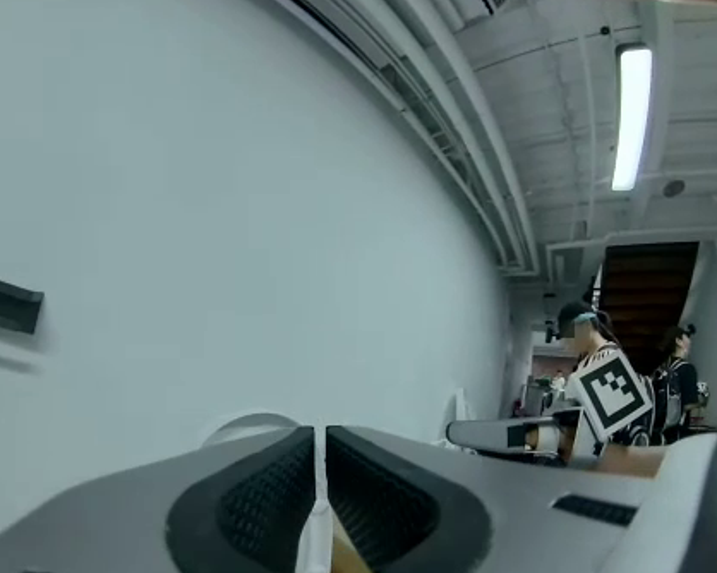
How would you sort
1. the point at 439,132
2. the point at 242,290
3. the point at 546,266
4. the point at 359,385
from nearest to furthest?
the point at 242,290 < the point at 359,385 < the point at 439,132 < the point at 546,266

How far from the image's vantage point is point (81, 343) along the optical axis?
35.8 cm

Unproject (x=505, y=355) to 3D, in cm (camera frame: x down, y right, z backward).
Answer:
(89.3, 197.6, -323.6)

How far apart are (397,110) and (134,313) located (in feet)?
5.443

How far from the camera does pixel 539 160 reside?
1828 millimetres

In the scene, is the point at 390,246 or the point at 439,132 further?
the point at 439,132

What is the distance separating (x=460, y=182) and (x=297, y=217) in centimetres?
143.5

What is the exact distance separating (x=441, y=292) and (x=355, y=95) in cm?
123.8

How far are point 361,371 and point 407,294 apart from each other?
493 mm

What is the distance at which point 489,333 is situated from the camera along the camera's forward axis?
2.573 metres

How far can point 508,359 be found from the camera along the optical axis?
11.461 feet

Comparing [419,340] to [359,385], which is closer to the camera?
[359,385]

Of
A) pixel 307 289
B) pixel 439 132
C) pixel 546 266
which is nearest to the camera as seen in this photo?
pixel 307 289

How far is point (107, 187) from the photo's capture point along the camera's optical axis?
0.414m

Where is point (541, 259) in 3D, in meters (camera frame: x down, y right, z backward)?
(-0.337, 2.201, -2.876)

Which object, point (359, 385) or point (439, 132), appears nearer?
point (359, 385)

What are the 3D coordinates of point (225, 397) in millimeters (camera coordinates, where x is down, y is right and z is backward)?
(305, -358, -608)

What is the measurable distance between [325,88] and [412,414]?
166.3 centimetres

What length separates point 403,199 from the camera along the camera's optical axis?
1389 millimetres

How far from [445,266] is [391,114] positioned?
1.014 m

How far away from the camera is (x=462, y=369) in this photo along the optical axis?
1.909m

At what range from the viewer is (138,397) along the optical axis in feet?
1.441

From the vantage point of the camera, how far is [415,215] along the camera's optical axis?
1.481m
